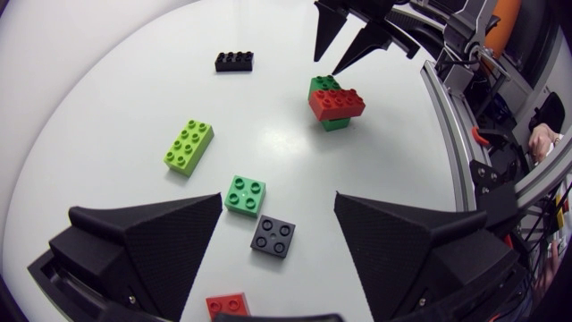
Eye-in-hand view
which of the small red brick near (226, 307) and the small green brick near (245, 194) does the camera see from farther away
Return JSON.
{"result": "small green brick"}

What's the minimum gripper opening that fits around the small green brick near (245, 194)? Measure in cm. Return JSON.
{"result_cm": 3.3}

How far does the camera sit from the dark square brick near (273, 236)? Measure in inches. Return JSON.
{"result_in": 6.3}

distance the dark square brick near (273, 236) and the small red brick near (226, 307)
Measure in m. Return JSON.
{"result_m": 0.076}

